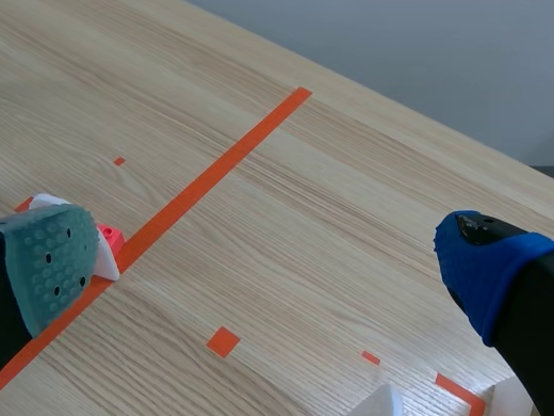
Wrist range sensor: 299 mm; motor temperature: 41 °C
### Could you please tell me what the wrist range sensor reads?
299 mm

### Depth of the point located at 108,262 from the viewer? (Unit: centimetres)
33.4 centimeters

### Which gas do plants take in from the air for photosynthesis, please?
Carbon dioxide

### Report the depth value at the spot at 134,357. (Unit: centimetres)
31.5 centimeters

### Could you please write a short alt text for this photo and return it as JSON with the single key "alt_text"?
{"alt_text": "A light wooden surface marked with orange tape, with a teal gripper pad on the left and a blue-covered one on the right."}

### Is distance camera to the spot at 290,190 smaller than 20 centimeters? Yes or no?
no

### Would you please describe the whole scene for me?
The photo looks down at a light wood-grain surface marked with a long diagonal strip of orange tape and several smaller orange pieces. A teal, dotted pad is at the left beside a small red and white object, and a black part with a blue covering is at the right. White objects are partly visible along the bottom edge, and a plain grey area lies beyond the surface.

